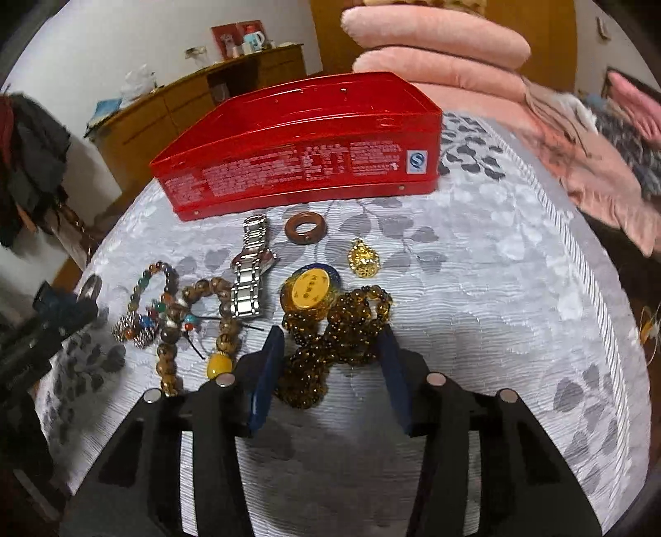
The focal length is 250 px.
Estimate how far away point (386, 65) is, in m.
0.639
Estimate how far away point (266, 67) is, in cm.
164.5
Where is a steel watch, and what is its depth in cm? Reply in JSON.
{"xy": [250, 269], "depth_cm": 14.9}
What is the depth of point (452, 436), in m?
0.049
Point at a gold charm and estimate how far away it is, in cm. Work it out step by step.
Position in the image: (364, 260)
Opposite edges: (349, 249), (377, 272)
Size in the image = √((377 - 349)² + (272 - 249)²) = 36 px
True size ≈ 2.3 cm
Distance = focal length × true size / size in the image = 250 × 2.3 / 36 = 16.0 cm
